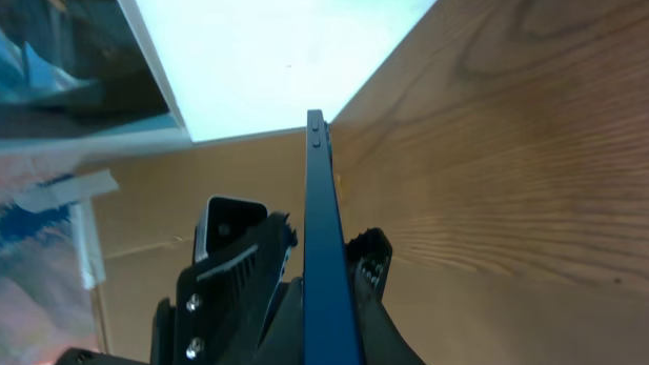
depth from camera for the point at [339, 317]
approx. 6.8 cm
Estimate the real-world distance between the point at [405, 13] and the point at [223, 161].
approx. 59.2 cm
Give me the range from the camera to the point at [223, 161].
approx. 88.0 cm
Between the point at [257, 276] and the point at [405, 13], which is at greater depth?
the point at [405, 13]
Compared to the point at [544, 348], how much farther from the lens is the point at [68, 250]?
approx. 38.9 cm
